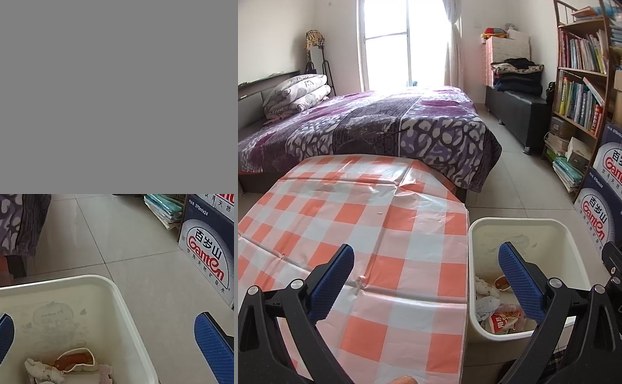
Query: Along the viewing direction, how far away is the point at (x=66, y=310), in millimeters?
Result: approximately 381 millimeters
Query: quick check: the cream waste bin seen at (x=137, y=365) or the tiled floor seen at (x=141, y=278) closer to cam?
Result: the cream waste bin
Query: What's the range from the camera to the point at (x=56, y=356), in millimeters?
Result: approximately 459 millimeters
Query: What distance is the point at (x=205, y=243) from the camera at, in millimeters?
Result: approximately 709 millimeters
